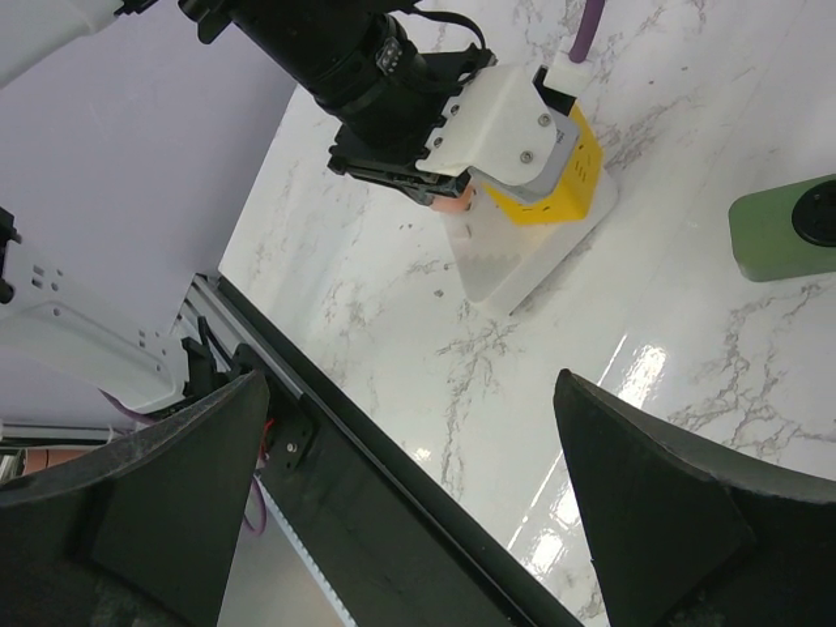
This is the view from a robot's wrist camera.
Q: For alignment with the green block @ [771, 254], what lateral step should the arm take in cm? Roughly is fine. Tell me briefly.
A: 20 centimeters right or so.
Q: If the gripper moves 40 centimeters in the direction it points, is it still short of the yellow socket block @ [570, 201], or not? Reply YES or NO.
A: NO
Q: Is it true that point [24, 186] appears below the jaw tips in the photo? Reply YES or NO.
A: NO.
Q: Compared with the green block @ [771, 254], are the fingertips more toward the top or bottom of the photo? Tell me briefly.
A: The fingertips are nearer the bottom of the photo than the green block @ [771, 254].
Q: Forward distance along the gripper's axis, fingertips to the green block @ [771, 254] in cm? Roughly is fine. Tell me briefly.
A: 13 centimeters from the fingertips.
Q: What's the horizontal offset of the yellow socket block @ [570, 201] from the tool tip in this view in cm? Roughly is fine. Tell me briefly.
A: Estimate: 10 centimeters right.
